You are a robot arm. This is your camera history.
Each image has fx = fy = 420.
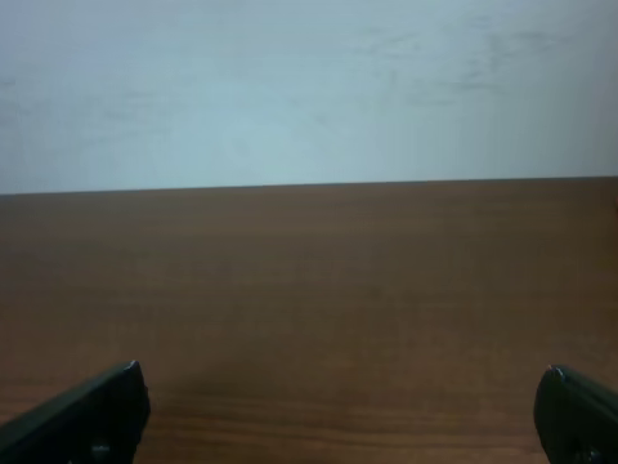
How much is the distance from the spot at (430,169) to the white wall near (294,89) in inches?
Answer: Roughly 9.0 inches
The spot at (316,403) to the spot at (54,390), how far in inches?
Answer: Roughly 8.2 inches
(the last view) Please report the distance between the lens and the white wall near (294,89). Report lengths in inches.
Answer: Roughly 22.8 inches
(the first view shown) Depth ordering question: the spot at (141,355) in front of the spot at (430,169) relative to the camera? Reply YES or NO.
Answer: YES
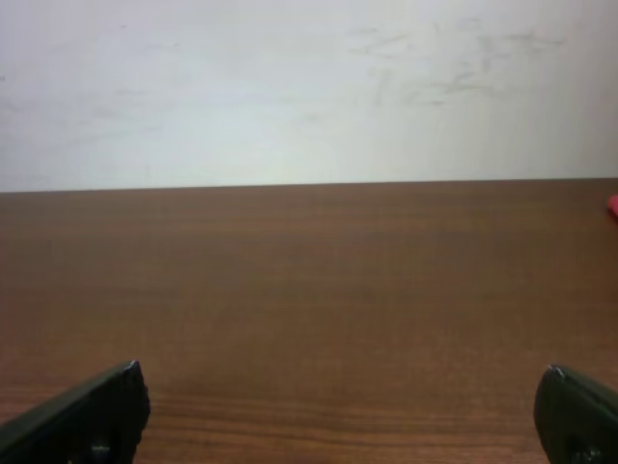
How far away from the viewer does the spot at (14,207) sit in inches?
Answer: Roughly 25.9 inches
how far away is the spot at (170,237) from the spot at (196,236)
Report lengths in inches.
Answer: Roughly 1.3 inches
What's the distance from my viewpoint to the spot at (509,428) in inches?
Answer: Roughly 10.4 inches
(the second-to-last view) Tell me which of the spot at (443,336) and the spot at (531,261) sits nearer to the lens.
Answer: The spot at (443,336)
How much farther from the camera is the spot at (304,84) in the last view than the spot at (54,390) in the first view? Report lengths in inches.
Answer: 9.2 inches
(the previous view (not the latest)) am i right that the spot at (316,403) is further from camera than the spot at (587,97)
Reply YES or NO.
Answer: NO
